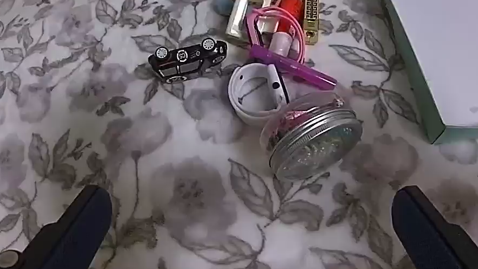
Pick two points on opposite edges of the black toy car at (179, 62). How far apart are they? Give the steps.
Real size ≈ 6.9 cm
Endpoints: (151, 67), (226, 54)
Size in pixels = √((226 - 151)² + (67 - 54)²) = 76 px
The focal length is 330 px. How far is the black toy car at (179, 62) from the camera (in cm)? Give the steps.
Depth = focal length · real size / size in pixels = 330 · 6.9 / 76 = 30.0 cm
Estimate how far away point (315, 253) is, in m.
0.21
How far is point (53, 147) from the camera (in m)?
0.28
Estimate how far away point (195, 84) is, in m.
0.31
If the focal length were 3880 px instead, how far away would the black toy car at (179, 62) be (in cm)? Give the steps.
Depth = focal length · real size / size in pixels = 3880 · 6.9 / 76 = 352.3 cm
